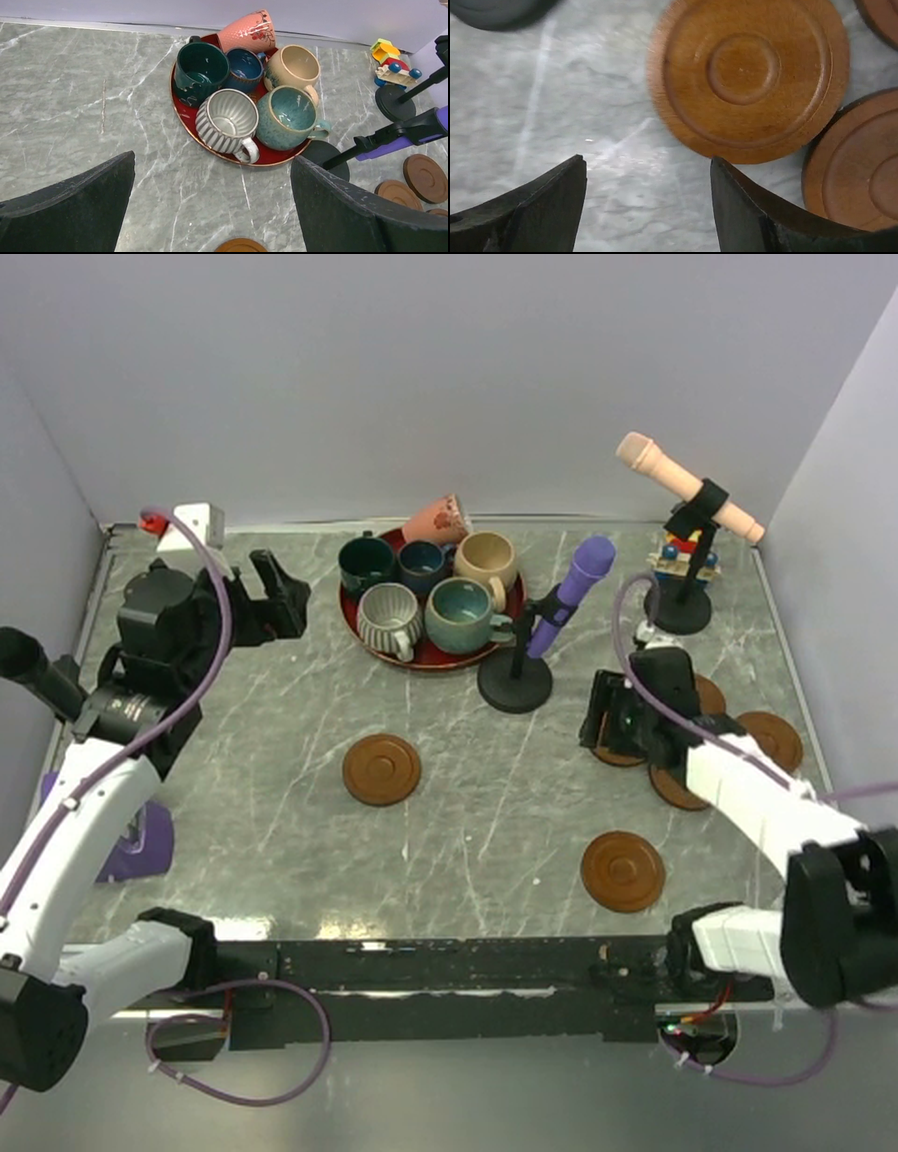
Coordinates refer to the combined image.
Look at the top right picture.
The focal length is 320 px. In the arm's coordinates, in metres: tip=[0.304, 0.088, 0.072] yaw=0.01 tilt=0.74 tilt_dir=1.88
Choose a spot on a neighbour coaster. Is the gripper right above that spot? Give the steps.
Neighbour coaster: at (866, 162)
Going straight down, the gripper lands at: (675, 136)
Error right in the image: about 0.108 m
Error up in the image: about -0.006 m
Image right, in the arm's axes = (cos(yaw), sin(yaw)) = (cos(0.01), sin(0.01)) = (1.000, 0.010)
Image up, in the arm's axes = (-sin(yaw), cos(yaw)) = (-0.010, 1.000)
Move = error right * image right + error up * image up = 0.108 * (1.000, 0.010) + (-0.006) * (-0.010, 1.000) = (0.108, -0.005) m
Target = tip + move = (0.304, 0.088) + (0.108, -0.005) = (0.412, 0.083) m
Length of the move = sqrt(0.108^2 + (-0.005)^2) = 0.108 m
Lined up (within 0.02 m)? 0.108 >= 0.02, so no
